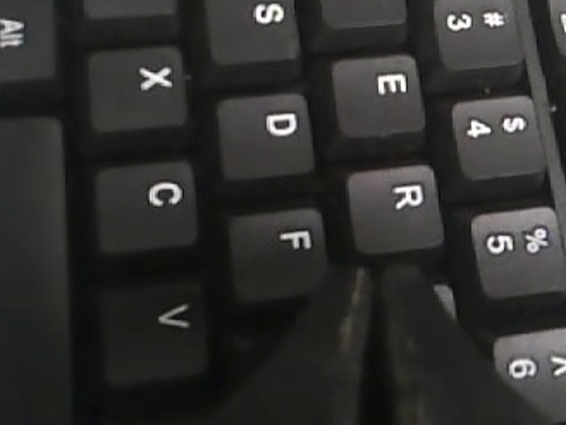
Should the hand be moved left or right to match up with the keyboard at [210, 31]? Confirmed: left.
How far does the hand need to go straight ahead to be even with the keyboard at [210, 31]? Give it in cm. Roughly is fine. That'd be 3 centimetres.
